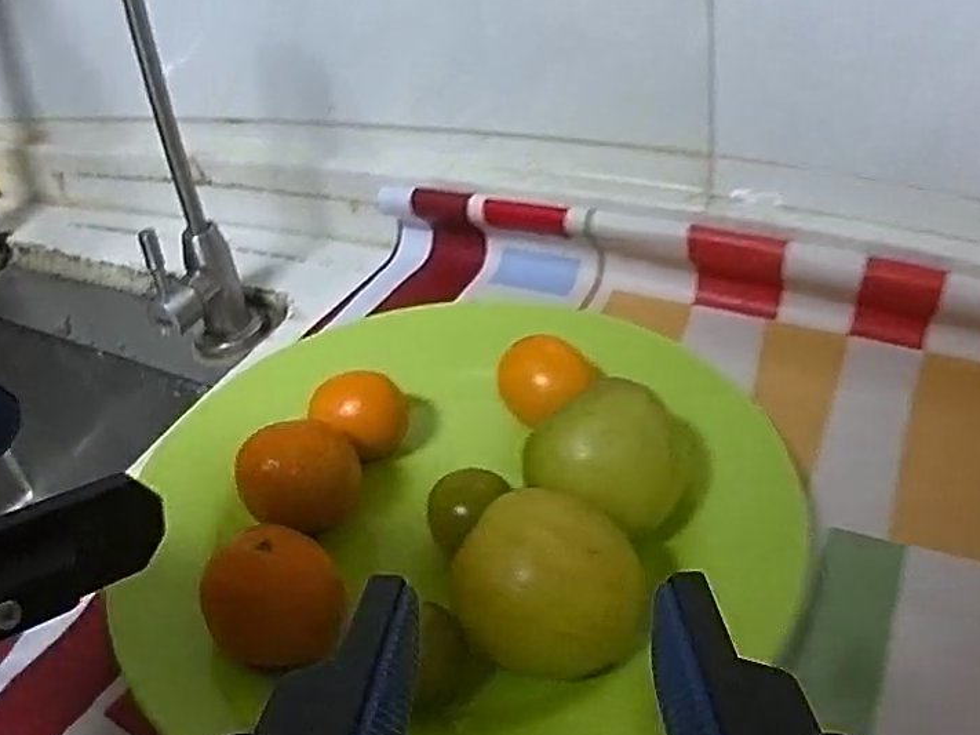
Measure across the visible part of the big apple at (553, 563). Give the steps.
Real size ≈ 4.7 cm
Opposite edges: (532, 675), (567, 497)
Size in the image = √((567 - 532)² + (675 - 497)²) = 181 px
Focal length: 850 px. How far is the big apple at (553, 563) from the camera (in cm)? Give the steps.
Depth = focal length · real size / size in the image = 850 · 4.7 / 181 = 22.1 cm
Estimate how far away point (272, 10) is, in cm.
39.9
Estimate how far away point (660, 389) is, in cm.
30.1
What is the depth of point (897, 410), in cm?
30.4
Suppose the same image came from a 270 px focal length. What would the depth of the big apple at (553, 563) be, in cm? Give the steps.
Depth = focal length · real size / size in the image = 270 · 4.7 / 181 = 7.0 cm
